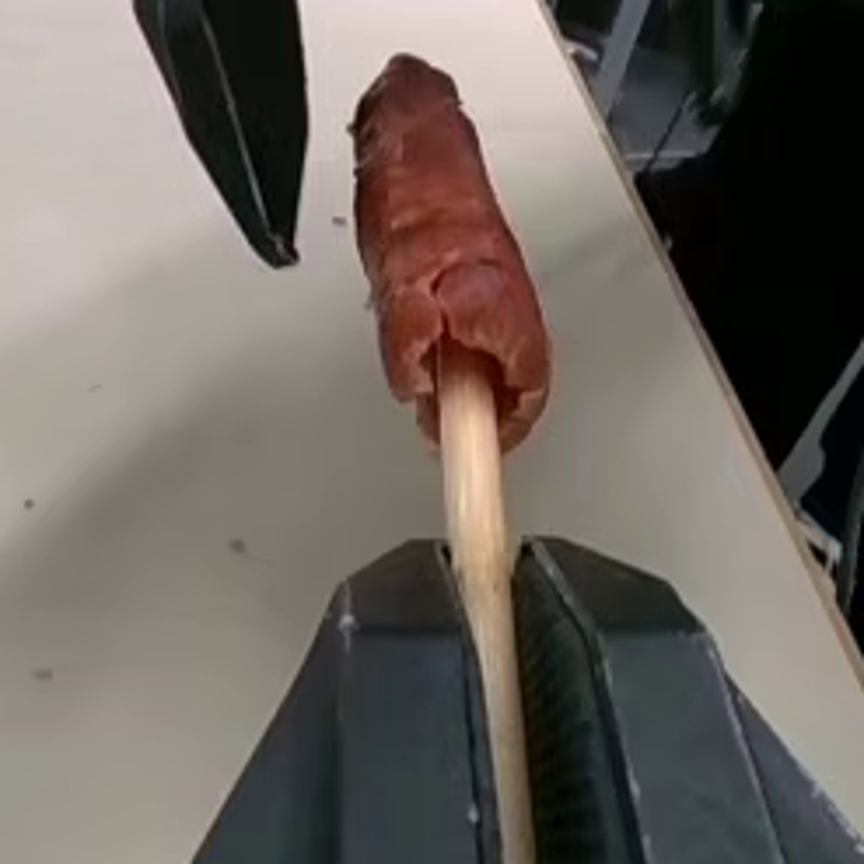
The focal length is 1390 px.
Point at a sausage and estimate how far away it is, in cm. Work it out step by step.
Pixel: (438, 253)
Endpoints: (368, 274), (510, 239)
Apparent span = sqrt((510 - 368)**2 + (274 - 239)**2) = 146 px
True span ~ 1.5 cm
Distance from the camera = focal length * true span / apparent span = 1390 * 1.5 / 146 = 14.3 cm
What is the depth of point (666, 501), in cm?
29.0
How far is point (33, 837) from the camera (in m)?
0.19
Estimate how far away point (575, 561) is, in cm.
9.0
